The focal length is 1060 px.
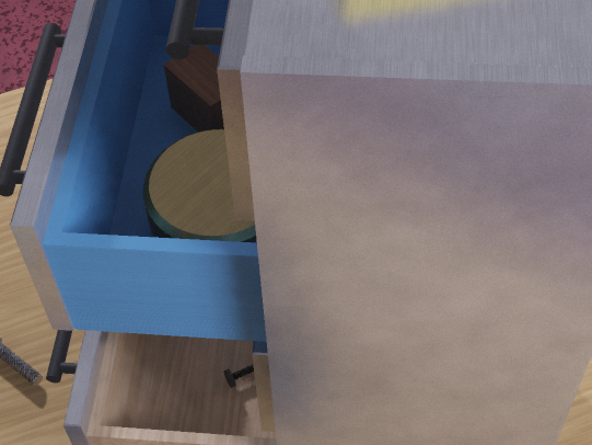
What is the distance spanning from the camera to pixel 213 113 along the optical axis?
639mm

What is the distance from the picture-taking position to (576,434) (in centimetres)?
91.6

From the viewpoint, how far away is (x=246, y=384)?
81.4cm

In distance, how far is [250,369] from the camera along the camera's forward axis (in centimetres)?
81.2

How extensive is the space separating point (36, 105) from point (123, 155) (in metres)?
0.061

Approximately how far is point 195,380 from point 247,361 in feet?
0.143

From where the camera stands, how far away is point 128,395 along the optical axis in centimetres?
79.1

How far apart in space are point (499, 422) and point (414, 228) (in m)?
0.189

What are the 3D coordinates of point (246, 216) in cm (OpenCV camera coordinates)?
(-2.3, -0.3, 48.8)

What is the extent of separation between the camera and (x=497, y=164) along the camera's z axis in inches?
16.72

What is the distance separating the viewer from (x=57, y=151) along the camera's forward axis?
54.3 centimetres

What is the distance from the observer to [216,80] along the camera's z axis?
25.36 inches

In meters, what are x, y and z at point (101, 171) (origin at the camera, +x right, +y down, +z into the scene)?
(-0.110, -0.029, 0.601)
